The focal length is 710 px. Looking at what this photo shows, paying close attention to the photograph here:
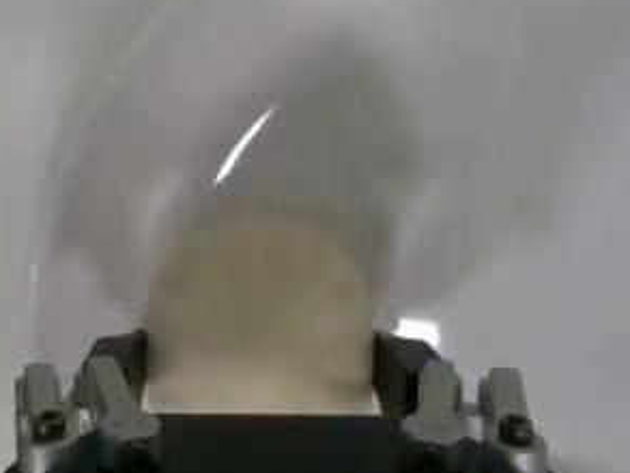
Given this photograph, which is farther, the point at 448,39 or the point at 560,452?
the point at 560,452

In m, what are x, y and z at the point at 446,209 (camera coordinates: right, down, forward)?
(0.043, -0.009, 0.243)

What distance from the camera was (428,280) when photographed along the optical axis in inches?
9.71

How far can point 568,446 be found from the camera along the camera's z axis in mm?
258

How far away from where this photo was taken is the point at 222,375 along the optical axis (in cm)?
22.5

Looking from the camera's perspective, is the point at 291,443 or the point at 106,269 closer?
the point at 291,443

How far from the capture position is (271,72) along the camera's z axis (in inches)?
8.88

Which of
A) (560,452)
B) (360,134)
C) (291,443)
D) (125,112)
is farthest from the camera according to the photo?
(560,452)

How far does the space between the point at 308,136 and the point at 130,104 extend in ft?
0.196

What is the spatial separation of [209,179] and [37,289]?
0.217ft

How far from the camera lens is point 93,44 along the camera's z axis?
0.775 feet

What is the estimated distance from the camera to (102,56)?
9.33 inches

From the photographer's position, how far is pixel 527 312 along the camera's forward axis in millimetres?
250

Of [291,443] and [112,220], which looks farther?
[112,220]

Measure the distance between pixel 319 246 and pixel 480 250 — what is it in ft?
0.179

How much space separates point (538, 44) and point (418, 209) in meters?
0.066

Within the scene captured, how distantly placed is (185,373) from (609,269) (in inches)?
5.67

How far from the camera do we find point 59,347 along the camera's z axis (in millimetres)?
226

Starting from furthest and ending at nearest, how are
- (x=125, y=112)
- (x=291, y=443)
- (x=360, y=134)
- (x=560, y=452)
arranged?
(x=560, y=452) > (x=360, y=134) > (x=125, y=112) > (x=291, y=443)

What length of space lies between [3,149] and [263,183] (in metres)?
0.095

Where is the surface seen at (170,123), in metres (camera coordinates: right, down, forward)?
(-0.047, -0.036, 0.221)

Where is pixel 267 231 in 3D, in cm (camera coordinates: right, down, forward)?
(-1.6, -0.2, 23.5)

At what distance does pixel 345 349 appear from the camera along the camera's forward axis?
0.232 meters
